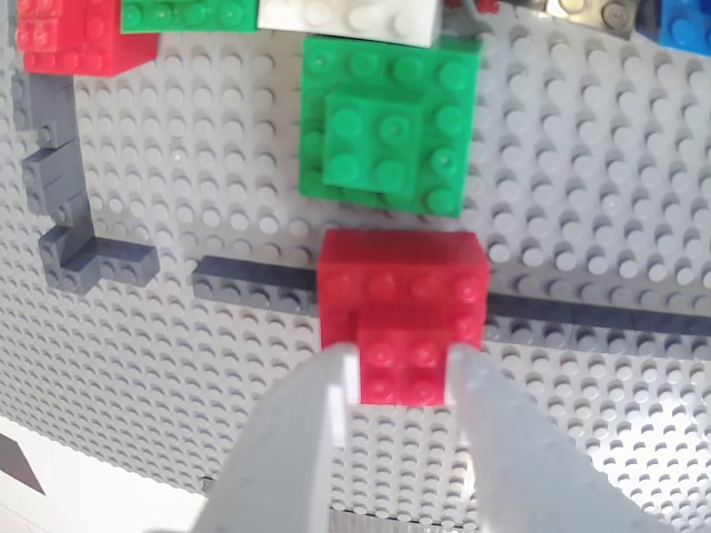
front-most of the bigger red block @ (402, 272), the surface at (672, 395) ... The bigger red block @ (402, 272).
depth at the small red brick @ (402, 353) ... 12 cm.
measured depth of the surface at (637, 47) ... 11 cm.
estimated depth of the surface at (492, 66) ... 12 cm.
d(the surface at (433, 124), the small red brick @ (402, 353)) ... 4 cm.
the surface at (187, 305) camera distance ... 18 cm.
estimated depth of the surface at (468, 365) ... 10 cm.
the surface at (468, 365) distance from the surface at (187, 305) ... 11 cm.
